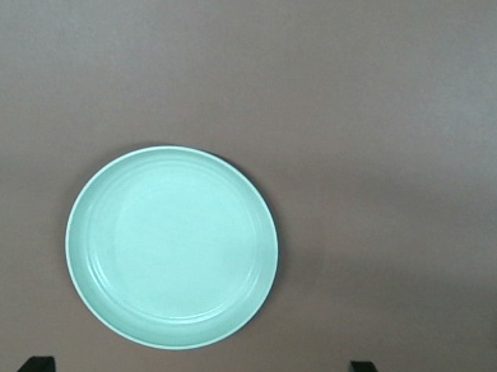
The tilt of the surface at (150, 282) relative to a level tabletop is 1°.
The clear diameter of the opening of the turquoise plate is 0.189 meters.
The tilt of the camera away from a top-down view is 11°.
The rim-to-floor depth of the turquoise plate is 0.022 meters.
